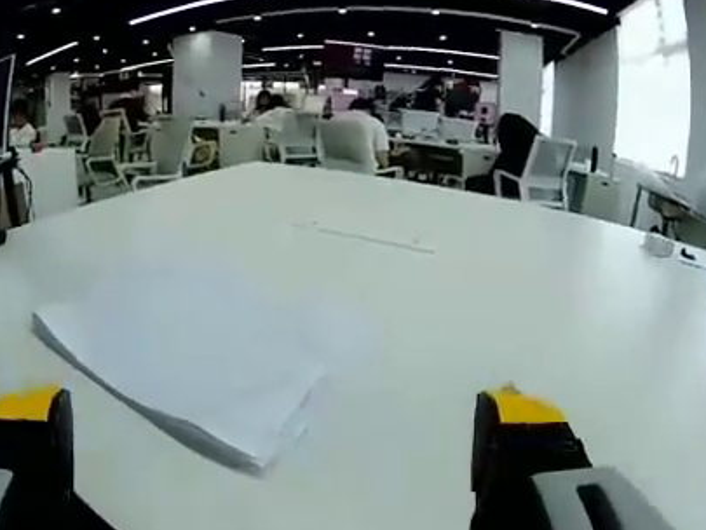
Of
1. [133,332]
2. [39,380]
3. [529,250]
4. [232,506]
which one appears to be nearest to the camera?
[232,506]

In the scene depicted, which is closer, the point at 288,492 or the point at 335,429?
the point at 288,492

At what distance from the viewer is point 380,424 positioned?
10.63 inches

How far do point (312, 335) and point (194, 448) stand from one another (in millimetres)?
174

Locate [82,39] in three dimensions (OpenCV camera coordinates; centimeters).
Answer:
(-391.2, -342.6, 360.6)

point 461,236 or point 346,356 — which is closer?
point 346,356

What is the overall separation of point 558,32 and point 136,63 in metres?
6.600

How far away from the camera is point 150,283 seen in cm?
41.4

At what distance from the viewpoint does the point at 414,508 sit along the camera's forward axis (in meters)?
0.201

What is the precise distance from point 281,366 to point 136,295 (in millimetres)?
211

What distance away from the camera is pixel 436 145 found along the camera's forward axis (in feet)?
9.965

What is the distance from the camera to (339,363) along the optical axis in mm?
335

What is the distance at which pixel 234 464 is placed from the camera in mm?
215

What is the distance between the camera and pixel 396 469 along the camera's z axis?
230mm

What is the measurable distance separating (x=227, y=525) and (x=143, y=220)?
0.624 m

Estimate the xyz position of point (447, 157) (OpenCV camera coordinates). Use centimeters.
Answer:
(93.9, -99.8, 336.2)

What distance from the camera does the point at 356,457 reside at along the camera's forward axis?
238mm
